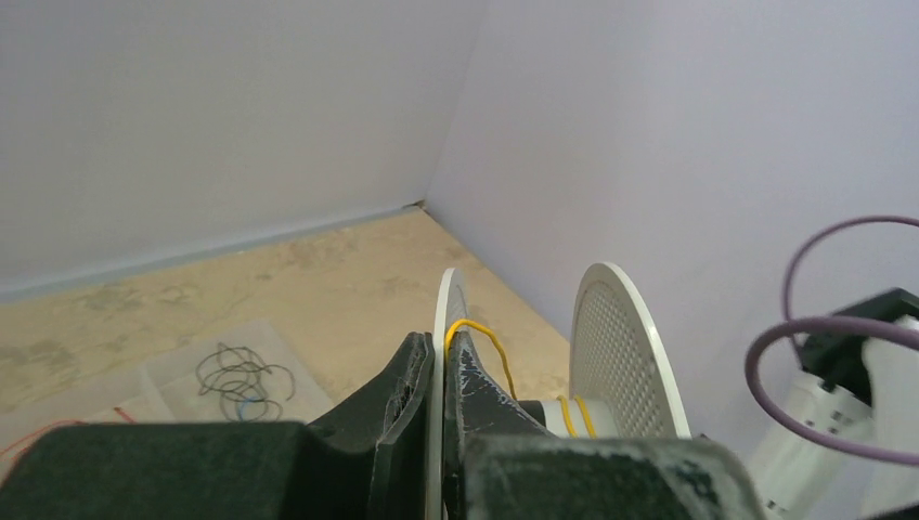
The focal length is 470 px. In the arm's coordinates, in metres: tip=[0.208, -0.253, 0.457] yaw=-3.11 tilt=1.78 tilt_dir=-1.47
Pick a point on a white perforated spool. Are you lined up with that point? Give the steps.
White perforated spool: pixel (620, 365)
Going straight down, the gripper lands: below the image
Gap right in the image ≈ 0.064 m
Gap up in the image ≈ 0.005 m
Image right, in the arm's axes = (cos(yaw), sin(yaw)) = (cos(-3.11), sin(-3.11)) = (-1.000, -0.032)
Image up, in the arm's axes = (-sin(yaw), cos(yaw)) = (0.032, -1.000)
Move = gap right × image right + gap up × image up = 0.064 × (-1.000, -0.032) + 0.005 × (0.032, -1.000) = (-0.064, -0.007) m
New position = tip + move = (0.208, -0.253) + (-0.064, -0.007) = (0.144, -0.260) m
Length of the move = √((-0.064)² + (-0.007)²) = 0.064 m
Lined up (within 0.02 m)? 0.064 ≥ 0.02, so no
